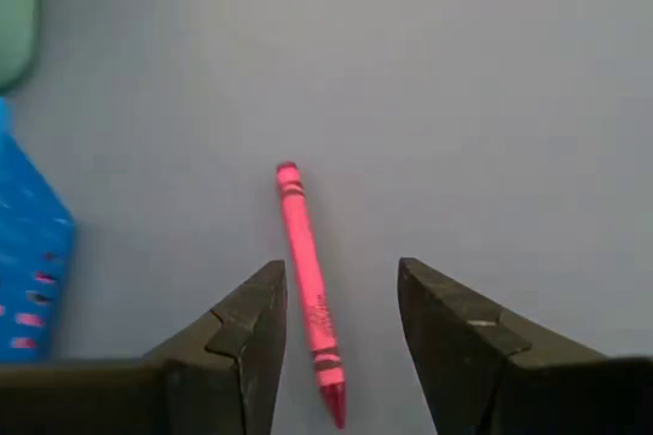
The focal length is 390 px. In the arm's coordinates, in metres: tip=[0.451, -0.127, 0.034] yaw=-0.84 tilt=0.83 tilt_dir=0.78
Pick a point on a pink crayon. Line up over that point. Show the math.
Pink crayon: pixel (328, 367)
Where the gripper would land: (339, 309)
Gap right in the image ≈ -0.005 m
Gap up in the image ≈ -0.020 m
Image right, in the arm's axes = (cos(yaw), sin(yaw)) = (cos(-0.84), sin(-0.84)) = (0.667, -0.745)
Image up, in the arm's axes = (-sin(yaw), cos(yaw)) = (0.745, 0.667)
Move = gap right × image right + gap up × image up = -0.005 × (0.667, -0.745) + (-0.020) × (0.745, 0.667) = (-0.018, -0.010) m
Target = tip + move = (0.451, -0.127) + (-0.018, -0.010) = (0.433, -0.137) m
Length of the move = √((-0.018)² + (-0.010)²) = 0.021 m
Lined up already (within 0.02 m)? 0.021 ≥ 0.02, so no
